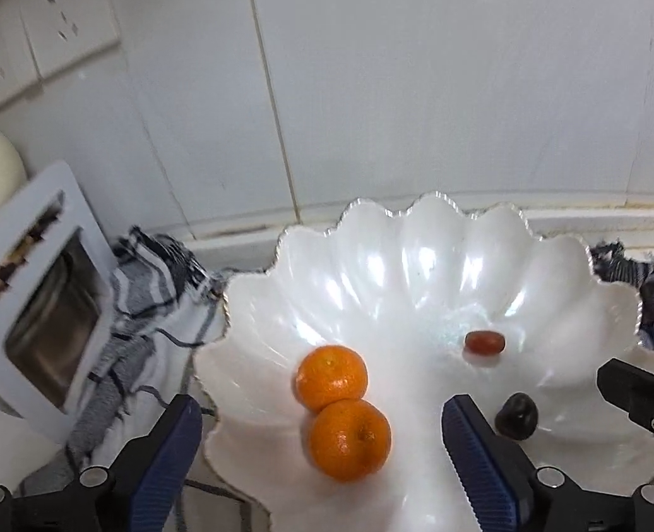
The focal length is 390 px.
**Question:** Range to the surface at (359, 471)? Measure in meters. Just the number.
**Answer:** 0.187

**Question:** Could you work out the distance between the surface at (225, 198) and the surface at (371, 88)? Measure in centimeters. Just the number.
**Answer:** 15.7

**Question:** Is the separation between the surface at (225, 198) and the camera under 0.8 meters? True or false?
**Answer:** True.

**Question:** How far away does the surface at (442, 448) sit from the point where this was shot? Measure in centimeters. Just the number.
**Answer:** 21.1

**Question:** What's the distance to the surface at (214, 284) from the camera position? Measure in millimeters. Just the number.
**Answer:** 333

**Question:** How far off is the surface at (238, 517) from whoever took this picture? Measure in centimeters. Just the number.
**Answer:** 19.7

